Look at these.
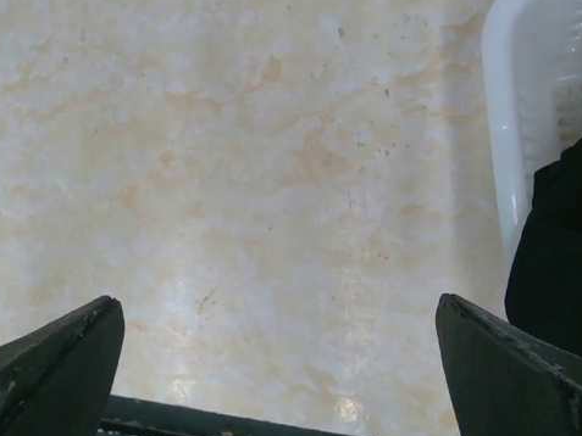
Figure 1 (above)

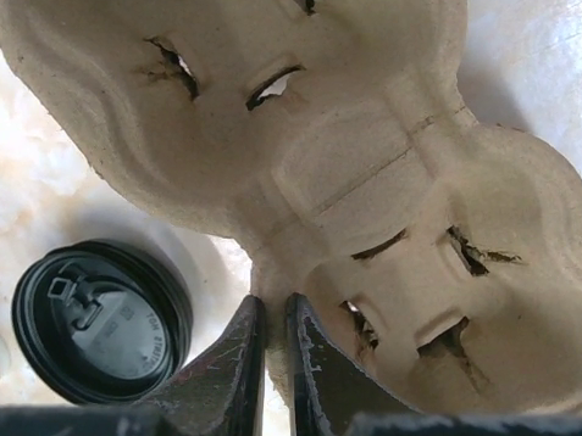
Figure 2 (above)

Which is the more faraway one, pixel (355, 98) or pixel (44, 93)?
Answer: I think pixel (355, 98).
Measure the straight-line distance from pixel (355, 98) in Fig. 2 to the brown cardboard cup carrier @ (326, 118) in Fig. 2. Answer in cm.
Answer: My estimate is 1.0 centimeters.
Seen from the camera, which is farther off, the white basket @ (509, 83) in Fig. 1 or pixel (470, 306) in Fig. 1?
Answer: Probably the white basket @ (509, 83) in Fig. 1.
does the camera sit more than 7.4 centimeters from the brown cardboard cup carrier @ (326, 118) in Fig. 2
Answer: yes
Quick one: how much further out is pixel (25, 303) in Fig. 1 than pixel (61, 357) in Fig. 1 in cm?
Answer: Around 38.0 centimeters deeper.
